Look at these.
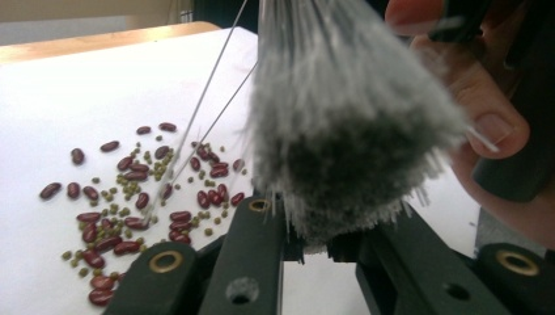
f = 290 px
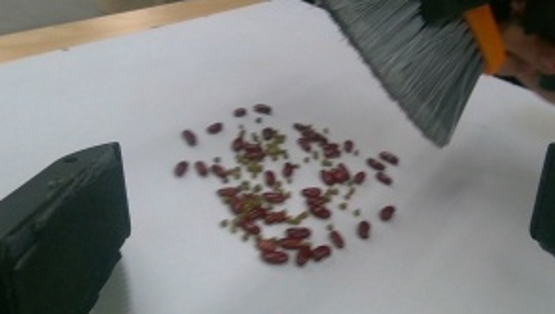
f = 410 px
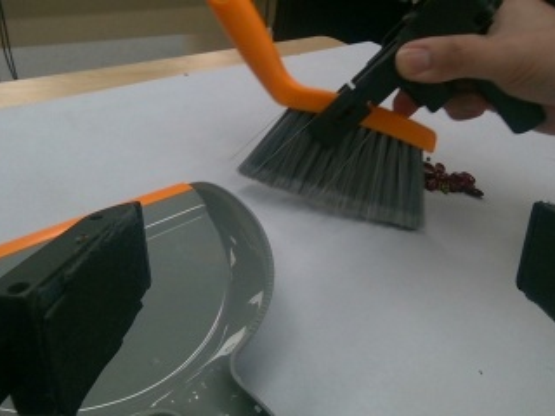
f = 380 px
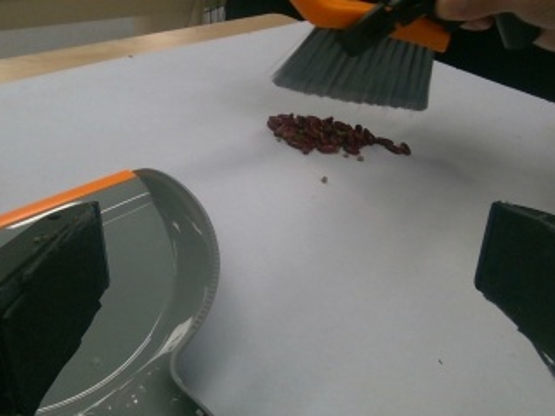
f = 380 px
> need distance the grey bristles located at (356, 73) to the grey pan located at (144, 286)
~23.5 cm
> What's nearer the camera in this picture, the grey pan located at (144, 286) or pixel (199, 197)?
the grey pan located at (144, 286)
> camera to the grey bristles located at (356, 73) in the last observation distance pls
~31.4 cm
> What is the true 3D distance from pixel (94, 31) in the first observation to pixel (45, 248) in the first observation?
~157.0 cm
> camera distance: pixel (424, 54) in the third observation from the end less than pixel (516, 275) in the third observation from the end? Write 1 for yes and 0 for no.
1
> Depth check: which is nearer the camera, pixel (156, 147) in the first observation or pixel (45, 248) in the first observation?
pixel (45, 248) in the first observation
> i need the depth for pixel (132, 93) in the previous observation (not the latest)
~39.7 cm
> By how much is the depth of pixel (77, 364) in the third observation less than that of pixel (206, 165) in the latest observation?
22.4 cm
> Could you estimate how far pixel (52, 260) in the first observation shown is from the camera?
~17.4 cm
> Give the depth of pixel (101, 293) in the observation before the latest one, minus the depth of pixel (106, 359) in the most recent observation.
-9.2 cm
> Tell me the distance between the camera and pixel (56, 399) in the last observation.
~14.8 cm
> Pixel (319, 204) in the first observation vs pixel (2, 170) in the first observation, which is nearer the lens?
pixel (319, 204) in the first observation
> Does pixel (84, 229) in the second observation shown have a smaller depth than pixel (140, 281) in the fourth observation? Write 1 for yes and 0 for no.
1
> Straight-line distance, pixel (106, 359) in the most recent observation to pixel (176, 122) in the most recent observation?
~22.0 cm
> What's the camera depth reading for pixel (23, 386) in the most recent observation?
~5.8 cm
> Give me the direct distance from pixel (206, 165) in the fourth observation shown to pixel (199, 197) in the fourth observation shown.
~3.8 cm
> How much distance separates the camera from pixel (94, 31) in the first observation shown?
~138.3 cm
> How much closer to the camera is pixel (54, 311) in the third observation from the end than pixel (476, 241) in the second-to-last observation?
22.0 cm
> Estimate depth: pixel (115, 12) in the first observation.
~140.5 cm
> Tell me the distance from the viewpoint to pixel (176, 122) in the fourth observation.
~33.0 cm
